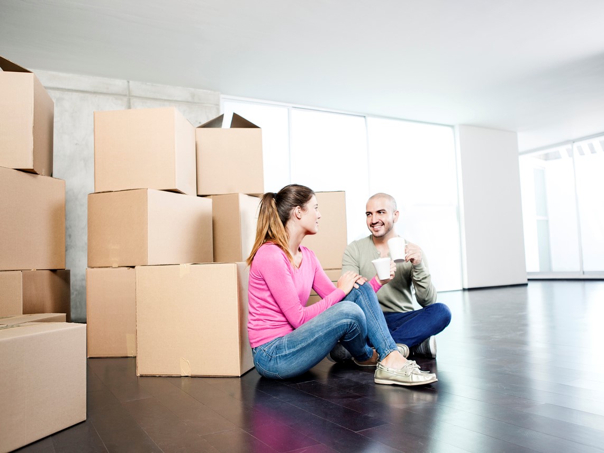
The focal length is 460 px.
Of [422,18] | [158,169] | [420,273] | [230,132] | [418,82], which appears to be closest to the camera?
[420,273]

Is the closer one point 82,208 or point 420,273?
point 420,273

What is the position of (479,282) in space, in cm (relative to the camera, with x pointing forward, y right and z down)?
(710, 277, 88)

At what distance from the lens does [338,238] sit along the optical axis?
3.19m

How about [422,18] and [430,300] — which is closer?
[430,300]

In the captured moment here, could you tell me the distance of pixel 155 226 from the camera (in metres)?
2.50

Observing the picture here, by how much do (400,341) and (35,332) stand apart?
153cm

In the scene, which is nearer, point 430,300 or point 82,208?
point 430,300

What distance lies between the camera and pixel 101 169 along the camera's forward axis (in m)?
2.60

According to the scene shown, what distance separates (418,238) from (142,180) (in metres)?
4.96

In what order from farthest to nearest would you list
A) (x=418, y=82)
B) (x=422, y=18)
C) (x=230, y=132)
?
(x=418, y=82) > (x=422, y=18) > (x=230, y=132)

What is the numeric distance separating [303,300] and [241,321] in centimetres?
33

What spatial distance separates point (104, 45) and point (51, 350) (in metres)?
3.35

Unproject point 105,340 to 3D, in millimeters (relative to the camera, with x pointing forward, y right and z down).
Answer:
(2687, -1150, 663)

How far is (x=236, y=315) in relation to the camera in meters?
2.07

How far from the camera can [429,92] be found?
220 inches

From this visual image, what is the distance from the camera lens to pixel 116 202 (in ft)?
8.40

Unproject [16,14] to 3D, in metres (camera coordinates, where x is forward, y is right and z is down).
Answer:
(3.43, -2.13, -1.58)

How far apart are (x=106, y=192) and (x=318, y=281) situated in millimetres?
1360

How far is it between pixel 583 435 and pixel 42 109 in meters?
2.92

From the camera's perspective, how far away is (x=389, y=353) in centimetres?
181

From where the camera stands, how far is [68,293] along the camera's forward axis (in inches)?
114

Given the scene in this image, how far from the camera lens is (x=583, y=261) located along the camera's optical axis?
26.6ft
